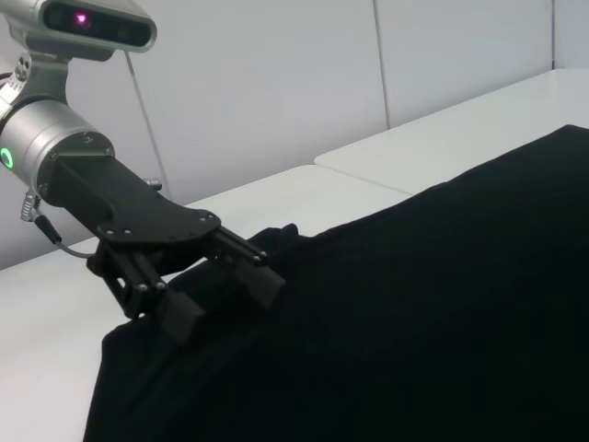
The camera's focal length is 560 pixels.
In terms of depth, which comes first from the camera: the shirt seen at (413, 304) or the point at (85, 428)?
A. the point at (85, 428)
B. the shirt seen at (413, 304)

A. the point at (85, 428)

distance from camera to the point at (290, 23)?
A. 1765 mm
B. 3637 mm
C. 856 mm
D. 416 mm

C. 856 mm

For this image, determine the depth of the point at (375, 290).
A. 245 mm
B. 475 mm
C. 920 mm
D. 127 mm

B. 475 mm

